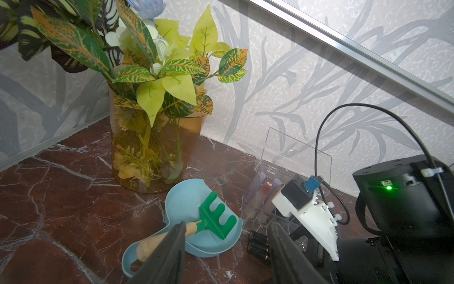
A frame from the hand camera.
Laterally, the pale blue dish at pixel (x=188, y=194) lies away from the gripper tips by 0.08 meters left.
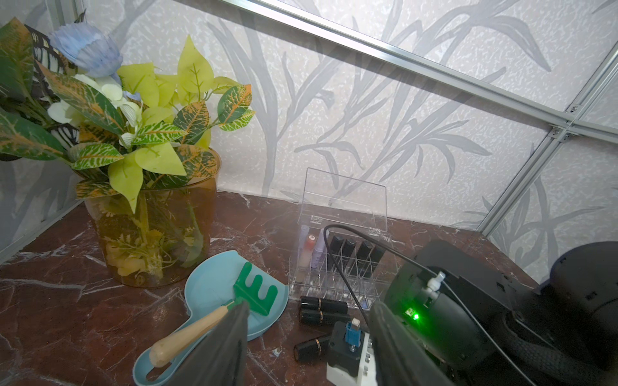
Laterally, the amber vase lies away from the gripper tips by 0.21 meters left.
